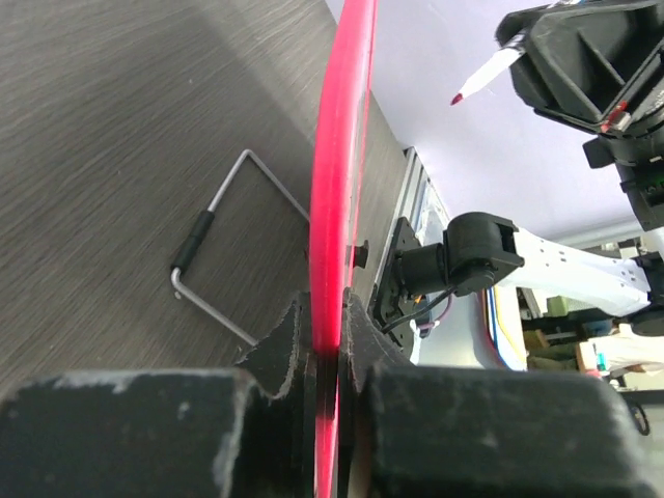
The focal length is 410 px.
What distance separates the point at <631, 74> from the camera in centimetres? No need to be exact.
24 cm.

Need depth of the point at <397, 236> from the camera. I need it in centimetres. No need to be exact.
58 cm.

the camera and the point at <286, 103> more than 80 cm apart?
No.

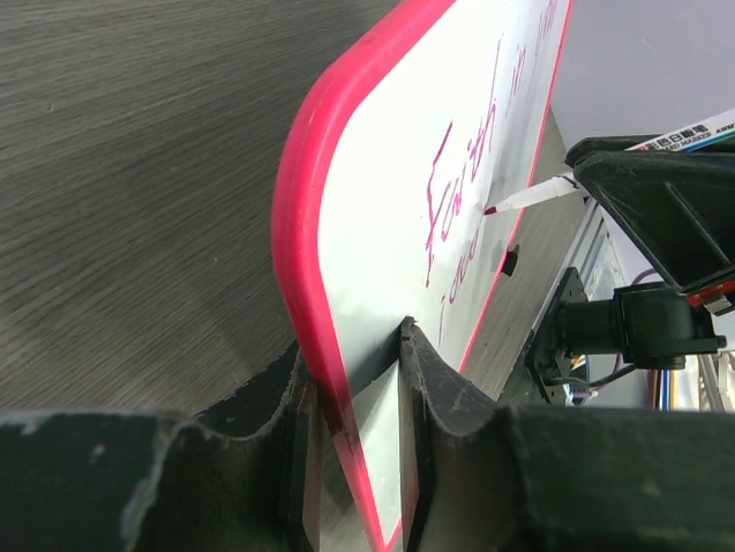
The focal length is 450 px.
What distance separates the point at <400, 211> from the camera in centimetres? No need to be exact.
11 cm.

Need depth of the point at <635, 189> from the camera. I need it in centimetres. No need to be exact.
20 cm.

the camera and the point at <366, 522> more than 10 cm apart?
Yes.

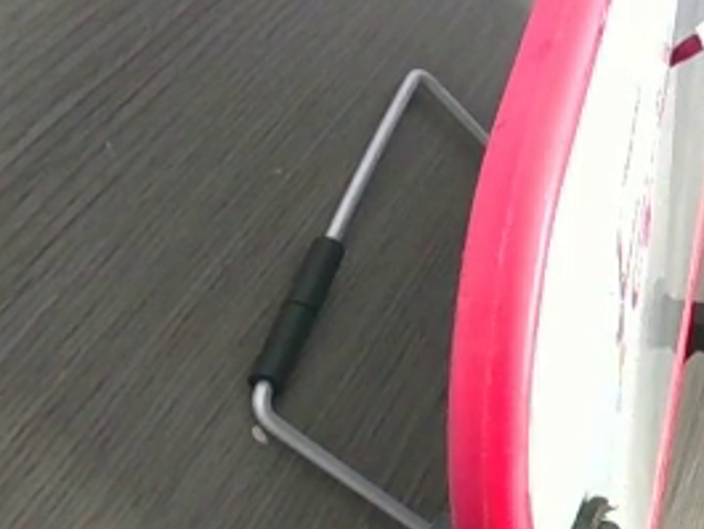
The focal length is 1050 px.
What distance separates the point at <237, 509> from the camera in centimetres? No need to be exact.
27 cm.

Need depth of the point at <35, 158> from the camera. I need it in centimetres. No need to be exact.
27 cm.

the camera and the point at <314, 346> more than 18 cm apart?
Yes.

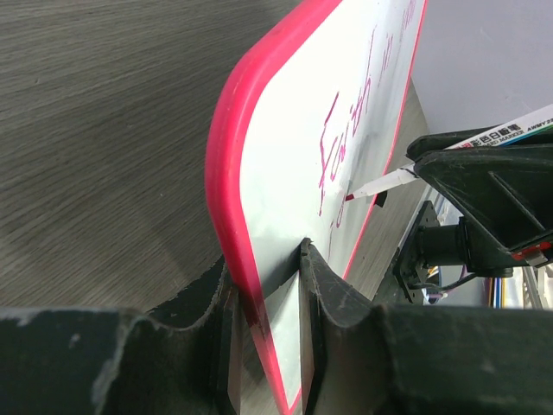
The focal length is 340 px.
What distance separates the point at <155, 231> from the camera in centimetres? No need to be exact.
23 cm.

Need depth of the point at <327, 66> from the camera. I need it in centimetres. No need to be exact.
11 cm.

the camera and the point at <222, 298> more than 3.7 cm apart?
Yes.

